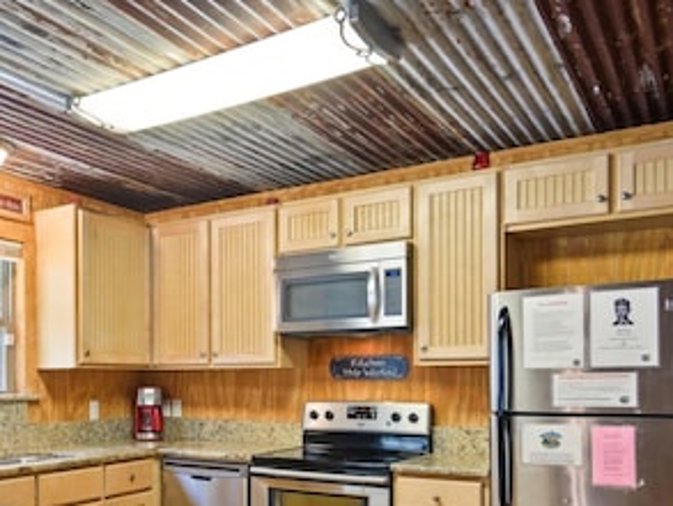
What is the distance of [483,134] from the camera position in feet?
11.6

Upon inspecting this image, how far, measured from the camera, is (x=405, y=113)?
10.5 ft

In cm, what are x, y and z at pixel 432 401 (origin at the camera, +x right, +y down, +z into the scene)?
(49, 79, 383)

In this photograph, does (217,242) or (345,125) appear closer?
(345,125)

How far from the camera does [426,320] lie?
3663 mm

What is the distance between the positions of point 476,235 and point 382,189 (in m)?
0.55

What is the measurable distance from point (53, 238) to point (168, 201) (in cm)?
86

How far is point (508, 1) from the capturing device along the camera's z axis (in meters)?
2.37

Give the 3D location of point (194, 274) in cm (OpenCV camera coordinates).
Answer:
(-87, 13, 428)

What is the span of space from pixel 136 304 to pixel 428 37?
2503 mm

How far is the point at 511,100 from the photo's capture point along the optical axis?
3141 mm

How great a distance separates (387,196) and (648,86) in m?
1.24

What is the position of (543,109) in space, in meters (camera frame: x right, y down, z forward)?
(0.83, -0.58, 3.26)

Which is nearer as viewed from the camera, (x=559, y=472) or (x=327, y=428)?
(x=559, y=472)

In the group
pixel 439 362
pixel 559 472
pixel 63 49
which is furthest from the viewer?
pixel 439 362

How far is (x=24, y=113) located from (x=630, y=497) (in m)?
2.86

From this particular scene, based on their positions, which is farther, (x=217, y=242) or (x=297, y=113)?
(x=217, y=242)

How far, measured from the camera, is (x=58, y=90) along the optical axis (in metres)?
2.74

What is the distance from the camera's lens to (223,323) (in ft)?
13.6

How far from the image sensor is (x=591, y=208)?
3419mm

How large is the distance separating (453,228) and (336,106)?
94 cm

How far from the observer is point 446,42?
2.61m

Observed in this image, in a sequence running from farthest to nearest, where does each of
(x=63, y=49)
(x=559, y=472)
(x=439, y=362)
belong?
(x=439, y=362) → (x=559, y=472) → (x=63, y=49)
